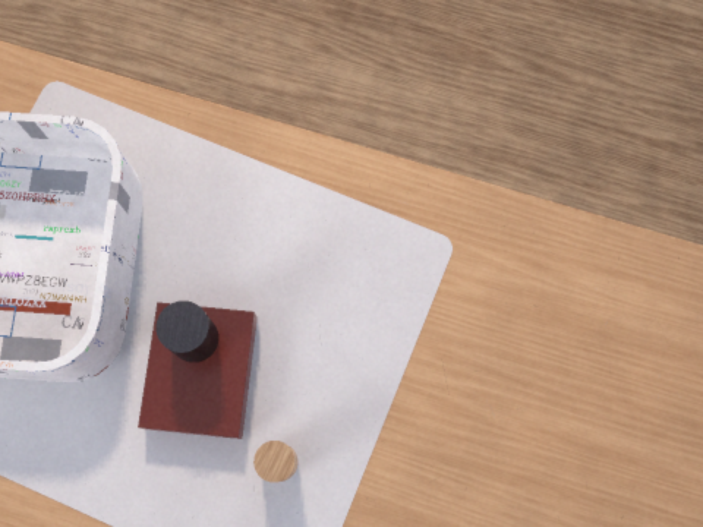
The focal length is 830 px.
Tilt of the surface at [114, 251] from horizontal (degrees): 88
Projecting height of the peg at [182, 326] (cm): 6.5
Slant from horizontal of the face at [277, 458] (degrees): 0
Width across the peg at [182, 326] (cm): 4.4
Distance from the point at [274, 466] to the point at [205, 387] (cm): 10.2
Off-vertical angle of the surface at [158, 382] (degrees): 90
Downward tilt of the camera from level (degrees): 76
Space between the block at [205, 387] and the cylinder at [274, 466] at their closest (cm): 2.3
